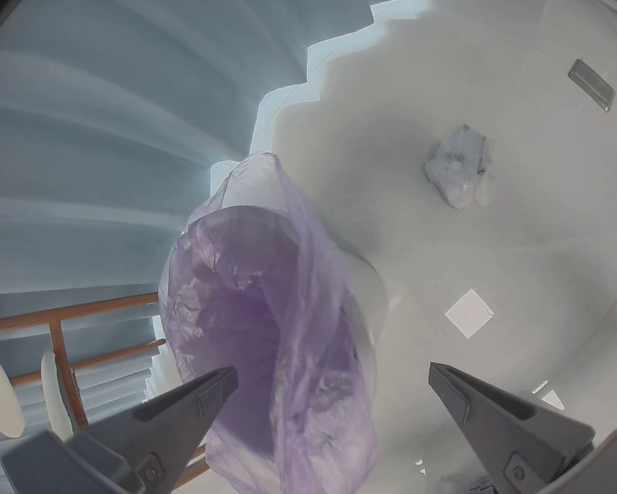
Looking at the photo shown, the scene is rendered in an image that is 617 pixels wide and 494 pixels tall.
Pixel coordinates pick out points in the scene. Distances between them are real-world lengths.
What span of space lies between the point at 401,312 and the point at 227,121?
1.620 ft

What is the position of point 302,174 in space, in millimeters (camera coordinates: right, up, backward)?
(-14, 150, -424)

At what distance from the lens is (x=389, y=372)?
309mm

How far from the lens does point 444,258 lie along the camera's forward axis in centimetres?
28.4

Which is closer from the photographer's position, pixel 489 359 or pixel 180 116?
pixel 489 359

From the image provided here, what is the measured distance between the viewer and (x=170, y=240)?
1.751 feet

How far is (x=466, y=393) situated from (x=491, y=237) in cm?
30.7

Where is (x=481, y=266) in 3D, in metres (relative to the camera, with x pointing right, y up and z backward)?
(0.264, -0.024, -0.253)

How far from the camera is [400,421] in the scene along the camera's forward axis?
0.284 m

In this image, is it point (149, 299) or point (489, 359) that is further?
point (149, 299)

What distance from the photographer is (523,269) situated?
0.218 m

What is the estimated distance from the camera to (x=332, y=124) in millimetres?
401

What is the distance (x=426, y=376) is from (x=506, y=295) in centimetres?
19.1

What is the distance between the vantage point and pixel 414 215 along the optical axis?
31.2cm

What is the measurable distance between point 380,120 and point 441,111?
0.116 meters

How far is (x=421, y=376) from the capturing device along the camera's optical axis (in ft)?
0.919

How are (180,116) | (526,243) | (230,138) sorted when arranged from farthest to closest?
(230,138), (180,116), (526,243)

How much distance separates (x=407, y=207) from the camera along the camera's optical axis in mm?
318

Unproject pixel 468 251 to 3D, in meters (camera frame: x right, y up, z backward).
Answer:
(0.246, -0.001, -0.266)

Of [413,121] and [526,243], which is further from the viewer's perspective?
[413,121]

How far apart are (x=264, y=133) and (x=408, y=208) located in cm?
39.2

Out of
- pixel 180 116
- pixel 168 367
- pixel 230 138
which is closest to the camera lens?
pixel 180 116

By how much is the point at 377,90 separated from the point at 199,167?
17.38 inches
